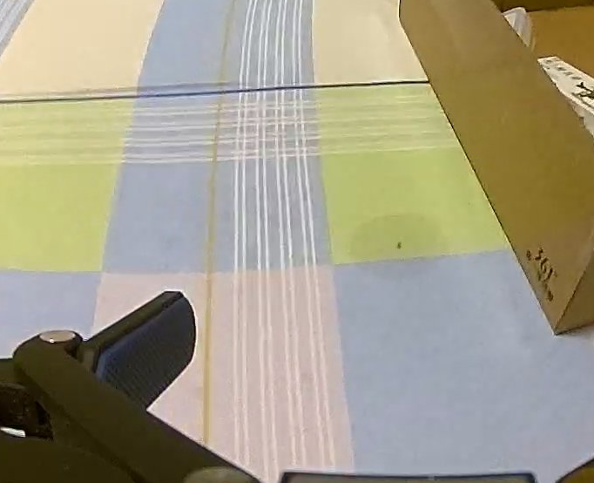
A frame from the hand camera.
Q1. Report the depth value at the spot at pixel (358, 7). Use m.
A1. 0.576 m.

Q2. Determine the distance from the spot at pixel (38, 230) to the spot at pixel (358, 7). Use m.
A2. 0.350 m.

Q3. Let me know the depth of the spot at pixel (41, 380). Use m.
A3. 0.088 m.

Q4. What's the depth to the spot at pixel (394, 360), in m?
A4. 0.359 m.

